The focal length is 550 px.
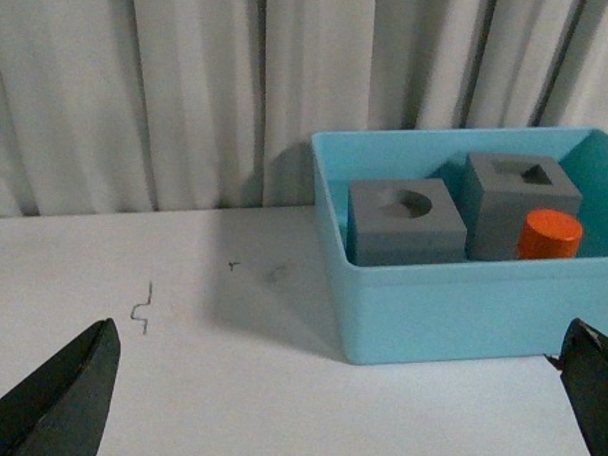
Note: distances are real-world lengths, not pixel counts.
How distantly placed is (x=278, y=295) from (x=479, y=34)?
33.9 cm

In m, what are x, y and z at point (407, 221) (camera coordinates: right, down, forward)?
(0.085, -0.006, 0.458)

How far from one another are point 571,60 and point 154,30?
436 mm

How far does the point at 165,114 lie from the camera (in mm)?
553

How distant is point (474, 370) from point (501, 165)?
8.68 inches

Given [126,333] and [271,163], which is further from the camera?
[271,163]

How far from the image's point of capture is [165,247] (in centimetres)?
57.1

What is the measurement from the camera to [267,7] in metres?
0.500

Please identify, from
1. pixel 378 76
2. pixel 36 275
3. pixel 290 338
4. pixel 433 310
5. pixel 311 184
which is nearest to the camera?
pixel 433 310

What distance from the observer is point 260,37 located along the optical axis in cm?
52.6

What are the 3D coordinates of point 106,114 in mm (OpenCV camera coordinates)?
(-204, -117, 551)

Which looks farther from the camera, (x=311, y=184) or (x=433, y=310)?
(x=311, y=184)

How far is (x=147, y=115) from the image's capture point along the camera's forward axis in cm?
55.7

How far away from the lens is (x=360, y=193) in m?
0.489

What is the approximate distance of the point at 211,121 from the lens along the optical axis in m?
0.568

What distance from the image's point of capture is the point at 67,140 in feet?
1.838

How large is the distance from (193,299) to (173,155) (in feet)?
0.559

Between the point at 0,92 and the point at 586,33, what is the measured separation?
0.605 metres

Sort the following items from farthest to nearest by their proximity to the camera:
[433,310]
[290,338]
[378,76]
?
[378,76], [290,338], [433,310]

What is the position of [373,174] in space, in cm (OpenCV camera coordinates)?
(7.6, -5.9, 60.5)

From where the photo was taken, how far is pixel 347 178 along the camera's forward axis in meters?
0.604

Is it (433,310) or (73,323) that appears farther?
(73,323)

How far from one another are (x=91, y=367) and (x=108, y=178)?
1.801 ft
